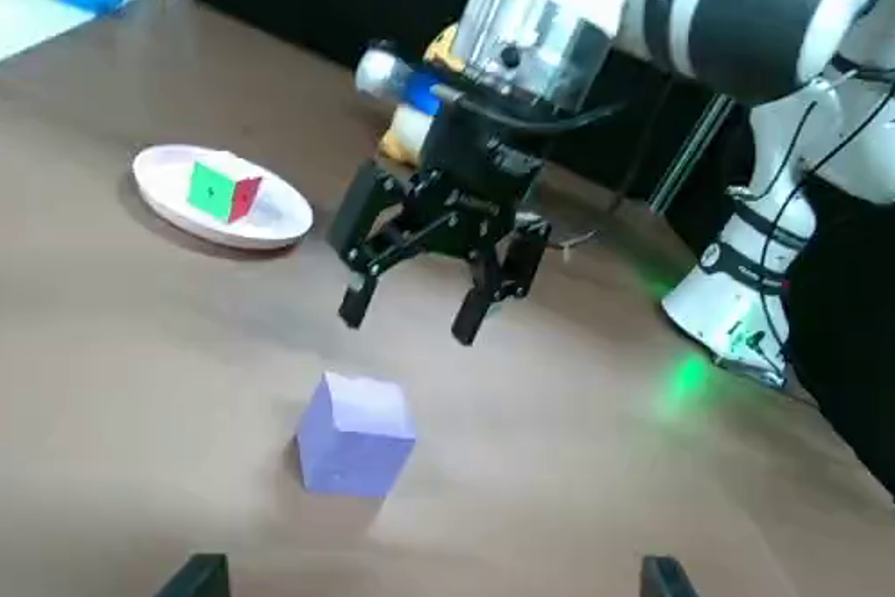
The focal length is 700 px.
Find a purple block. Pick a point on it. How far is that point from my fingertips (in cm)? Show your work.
Where the fingertips would meet: at (438, 567), depth: about 15.6 cm
Purple block: at (354, 434), depth: about 45.1 cm
Ahead = object depth - fingertip depth = 45.1 - 15.6 = 29.5 cm
Right of the fingertips: about -7.0 cm
Down from the fingertips: about 1.0 cm
Total distance = sqrt(ahead^2 + right^2 + down^2) = sqrt(29.5^2 + (-7.0)^2 + 1.0^2) = 30.3 cm
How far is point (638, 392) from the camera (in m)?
0.84
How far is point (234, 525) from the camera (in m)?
0.43
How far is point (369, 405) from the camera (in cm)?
47.6
